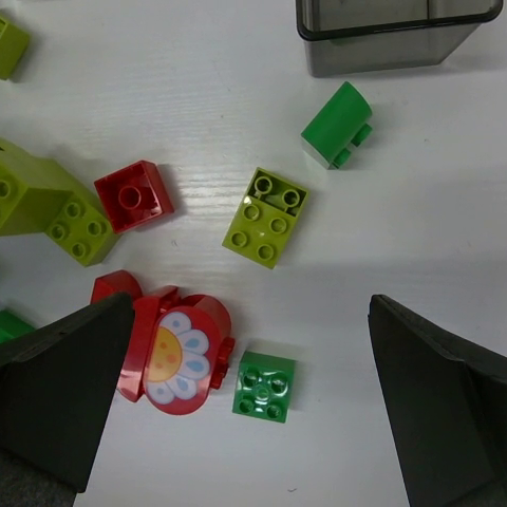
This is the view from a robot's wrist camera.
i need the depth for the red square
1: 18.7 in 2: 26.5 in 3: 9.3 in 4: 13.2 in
3
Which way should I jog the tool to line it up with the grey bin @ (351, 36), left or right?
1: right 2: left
1
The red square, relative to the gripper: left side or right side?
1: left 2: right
1
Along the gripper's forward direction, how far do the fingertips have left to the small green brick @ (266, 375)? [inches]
0.6 in
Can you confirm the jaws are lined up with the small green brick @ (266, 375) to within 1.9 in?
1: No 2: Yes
1
